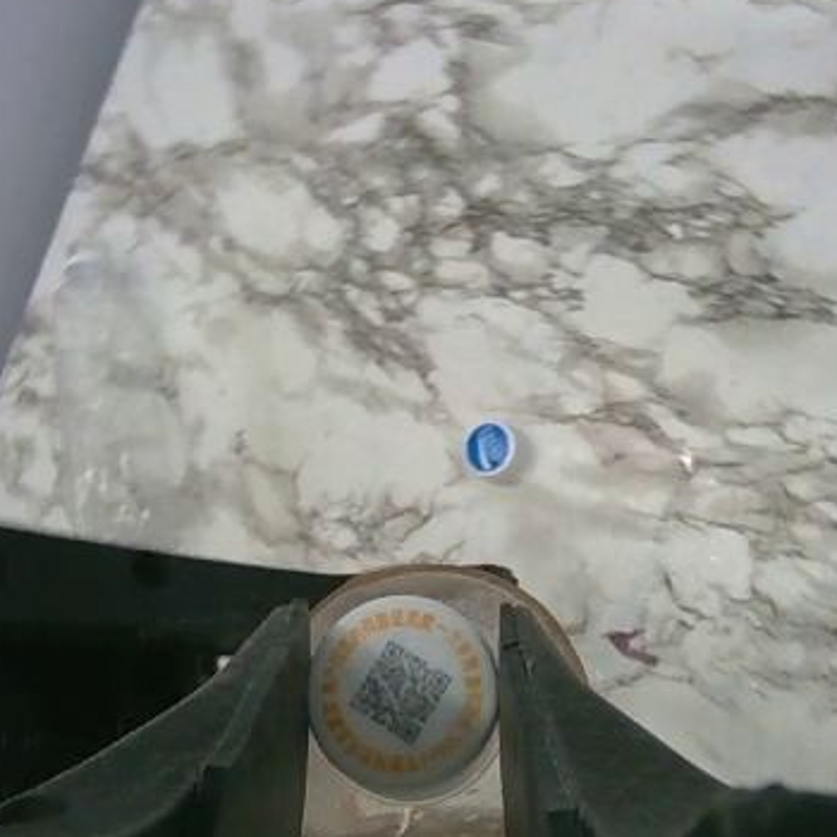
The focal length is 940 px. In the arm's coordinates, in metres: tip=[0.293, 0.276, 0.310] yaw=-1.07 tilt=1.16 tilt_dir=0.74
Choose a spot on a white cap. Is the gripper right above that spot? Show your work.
White cap: pixel (402, 670)
Where the gripper would land: (413, 631)
Gap right in the image ≈ 0.006 m
Gap up in the image ≈ -0.006 m
Image right, in the arm's axes = (cos(yaw), sin(yaw)) = (cos(-1.07), sin(-1.07)) = (0.480, -0.877)
Image up, in the arm's axes = (-sin(yaw), cos(yaw)) = (0.877, 0.480)
Move = gap right × image right + gap up × image up = 0.006 × (0.480, -0.877) + (-0.006) × (0.877, 0.480) = (-0.002, -0.008) m
New position = tip + move = (0.293, 0.276) + (-0.002, -0.008) = (0.291, 0.268) m
Length of the move = √((-0.002)² + (-0.008)²) = 0.008 m
Lined up (within 0.02 m)? 0.008 < 0.02, so yes
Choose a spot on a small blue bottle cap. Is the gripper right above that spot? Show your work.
Small blue bottle cap: pixel (493, 443)
Where the gripper would land: (413, 631)
Gap right in the image ≈ -0.125 m (measured parallel to the ground, though from here the point appears right of the landing spot)
Gap up in the image ≈ 0.123 m
Image right, in the arm's axes = (cos(yaw), sin(yaw)) = (cos(-1.07), sin(-1.07)) = (0.480, -0.877)
Image up, in the arm's axes = (-sin(yaw), cos(yaw)) = (0.877, 0.480)
Move = gap right × image right + gap up × image up = -0.125 × (0.480, -0.877) + 0.123 × (0.877, 0.480) = (0.048, 0.169) m
New position = tip + move = (0.293, 0.276) + (0.048, 0.169) = (0.341, 0.445) m
Length of the move = √(0.048² + 0.169²) = 0.176 m
Lined up (within 0.02 m)? 0.176 ≥ 0.02, so no
